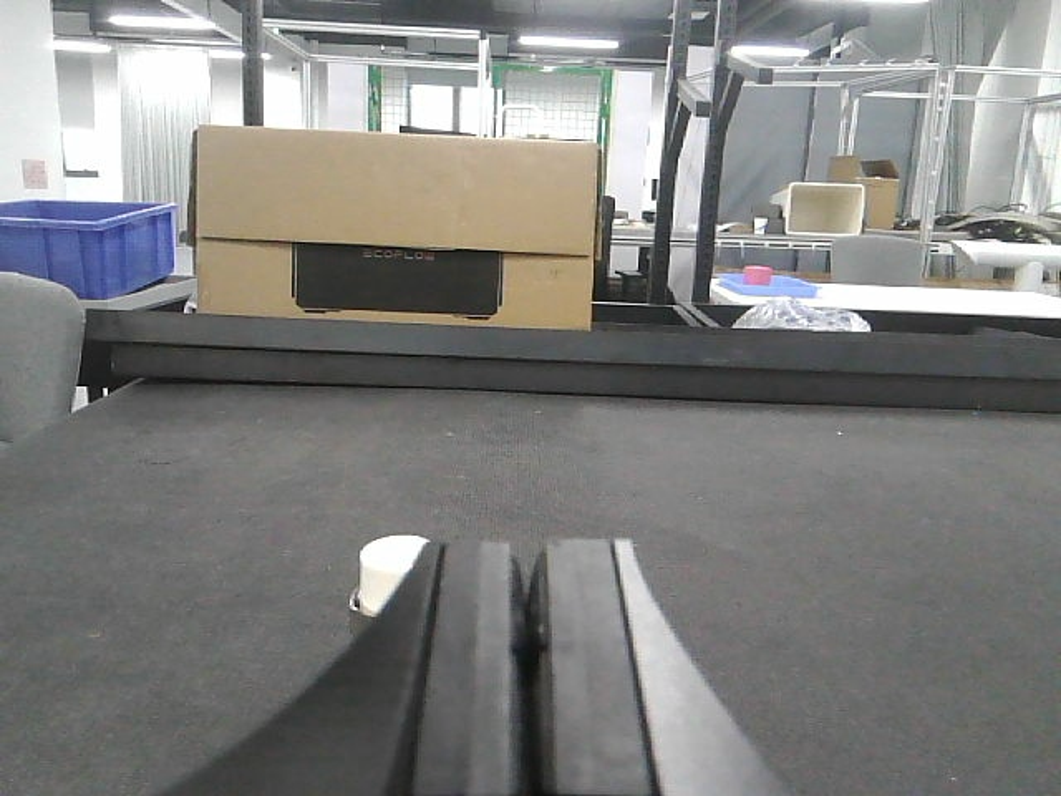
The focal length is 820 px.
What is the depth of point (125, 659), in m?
0.423
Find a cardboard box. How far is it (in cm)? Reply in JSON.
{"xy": [393, 224], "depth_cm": 92.4}
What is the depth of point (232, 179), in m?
0.915
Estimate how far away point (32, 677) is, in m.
0.405
